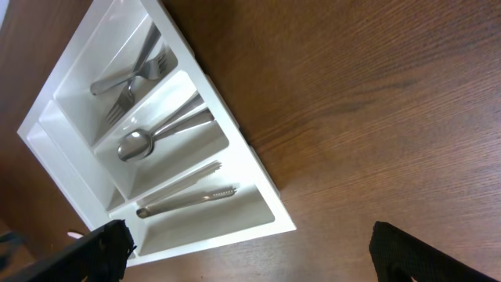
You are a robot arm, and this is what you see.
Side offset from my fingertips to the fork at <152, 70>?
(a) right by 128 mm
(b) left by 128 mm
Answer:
(b)
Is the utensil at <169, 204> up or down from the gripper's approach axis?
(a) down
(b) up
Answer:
(a)
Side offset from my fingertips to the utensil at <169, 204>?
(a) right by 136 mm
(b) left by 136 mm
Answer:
(b)
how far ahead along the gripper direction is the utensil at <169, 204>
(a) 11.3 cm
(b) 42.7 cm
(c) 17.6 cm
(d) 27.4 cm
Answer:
(d)
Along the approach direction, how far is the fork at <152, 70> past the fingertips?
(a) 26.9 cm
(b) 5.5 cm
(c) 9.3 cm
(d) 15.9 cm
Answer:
(a)
